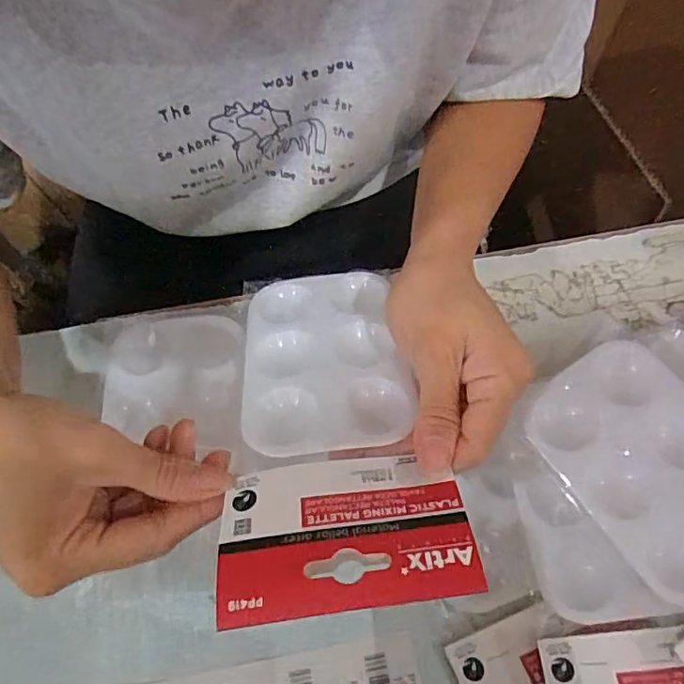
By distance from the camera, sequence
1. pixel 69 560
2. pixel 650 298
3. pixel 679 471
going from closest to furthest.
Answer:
pixel 69 560 → pixel 679 471 → pixel 650 298

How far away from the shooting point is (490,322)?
0.234m

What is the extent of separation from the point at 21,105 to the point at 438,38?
0.210 metres

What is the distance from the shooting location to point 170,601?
0.295 metres

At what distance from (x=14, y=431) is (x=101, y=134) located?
0.501 feet

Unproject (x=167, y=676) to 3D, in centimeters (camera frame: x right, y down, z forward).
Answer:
(-9.2, 17.6, 27.7)

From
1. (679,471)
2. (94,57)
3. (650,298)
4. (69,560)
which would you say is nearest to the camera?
(69,560)

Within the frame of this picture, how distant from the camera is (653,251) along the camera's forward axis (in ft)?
1.298

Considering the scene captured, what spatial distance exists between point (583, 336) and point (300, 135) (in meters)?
0.232

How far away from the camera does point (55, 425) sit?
0.701 ft

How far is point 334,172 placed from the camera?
0.323 metres

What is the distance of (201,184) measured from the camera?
0.317 meters

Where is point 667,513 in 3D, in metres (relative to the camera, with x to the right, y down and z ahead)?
(0.164, 0.086, 0.264)

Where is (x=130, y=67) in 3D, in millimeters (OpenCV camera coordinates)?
(-104, -134, 257)

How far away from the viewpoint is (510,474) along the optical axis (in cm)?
28.7

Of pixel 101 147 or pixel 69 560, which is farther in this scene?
pixel 101 147

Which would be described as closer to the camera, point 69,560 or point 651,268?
point 69,560

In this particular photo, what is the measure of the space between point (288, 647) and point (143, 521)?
0.406ft

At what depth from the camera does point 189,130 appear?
11.24 inches

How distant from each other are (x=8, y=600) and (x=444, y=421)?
0.872ft

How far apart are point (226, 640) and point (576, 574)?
188 mm

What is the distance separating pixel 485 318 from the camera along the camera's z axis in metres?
0.234

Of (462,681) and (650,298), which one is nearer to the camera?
(462,681)
